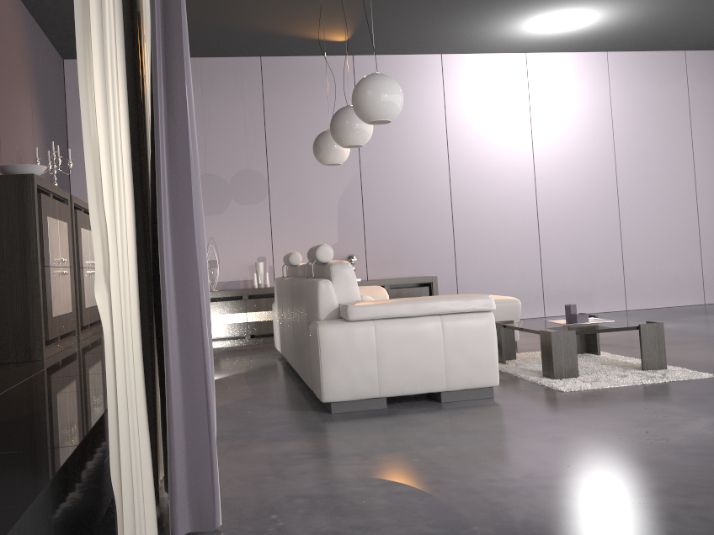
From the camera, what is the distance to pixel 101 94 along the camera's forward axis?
170 centimetres

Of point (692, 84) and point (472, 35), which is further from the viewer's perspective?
point (692, 84)

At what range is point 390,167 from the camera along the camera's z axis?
8099mm

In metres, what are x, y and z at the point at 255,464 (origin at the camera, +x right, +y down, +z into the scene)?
(-0.38, 0.75, 2.85)

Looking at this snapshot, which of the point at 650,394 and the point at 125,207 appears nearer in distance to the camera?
the point at 125,207

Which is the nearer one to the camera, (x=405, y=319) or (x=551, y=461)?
(x=551, y=461)

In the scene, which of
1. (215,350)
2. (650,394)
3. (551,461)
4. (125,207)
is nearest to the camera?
(125,207)

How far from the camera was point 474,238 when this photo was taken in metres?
8.28

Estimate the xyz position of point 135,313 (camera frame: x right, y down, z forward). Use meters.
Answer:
(-0.60, 0.12, 2.03)

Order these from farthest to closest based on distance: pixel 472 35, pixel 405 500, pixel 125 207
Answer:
pixel 472 35 > pixel 405 500 > pixel 125 207

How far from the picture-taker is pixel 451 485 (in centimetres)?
244

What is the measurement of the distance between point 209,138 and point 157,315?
5509 millimetres

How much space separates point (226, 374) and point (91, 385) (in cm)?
230

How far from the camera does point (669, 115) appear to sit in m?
8.74

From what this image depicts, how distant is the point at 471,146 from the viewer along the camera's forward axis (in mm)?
8279

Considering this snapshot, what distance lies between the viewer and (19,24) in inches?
226

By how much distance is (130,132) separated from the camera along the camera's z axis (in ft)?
7.22

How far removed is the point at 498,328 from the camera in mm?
4994

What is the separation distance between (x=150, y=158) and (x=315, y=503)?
1396 millimetres

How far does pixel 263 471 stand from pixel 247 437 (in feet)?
1.96

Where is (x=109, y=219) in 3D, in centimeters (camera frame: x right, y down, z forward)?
(-57, -11, 170)

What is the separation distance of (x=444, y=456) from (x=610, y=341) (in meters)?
3.49

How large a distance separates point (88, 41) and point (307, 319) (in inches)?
99.0
